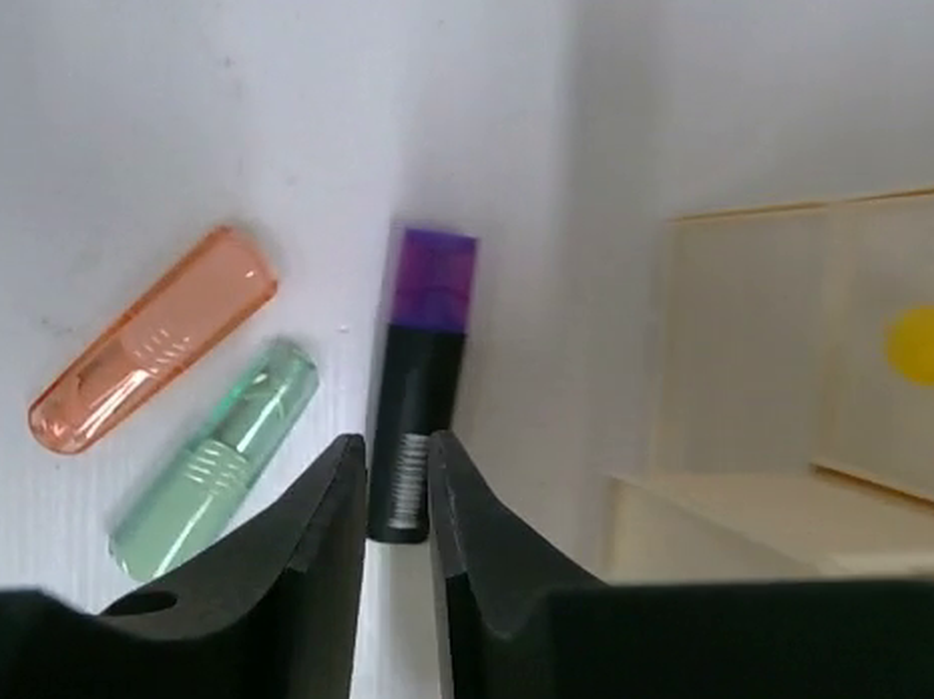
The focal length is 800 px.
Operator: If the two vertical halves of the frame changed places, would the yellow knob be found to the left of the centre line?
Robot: yes
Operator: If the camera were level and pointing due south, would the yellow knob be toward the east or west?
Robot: west
